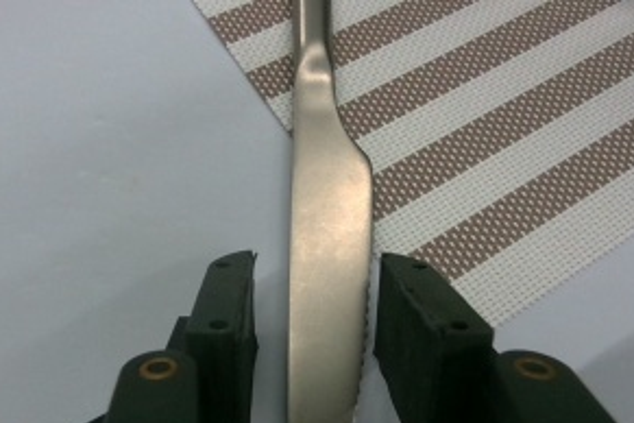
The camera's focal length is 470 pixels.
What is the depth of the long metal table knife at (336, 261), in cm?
11.4
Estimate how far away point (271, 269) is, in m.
0.117
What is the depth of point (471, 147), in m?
0.129
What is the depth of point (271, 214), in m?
0.122
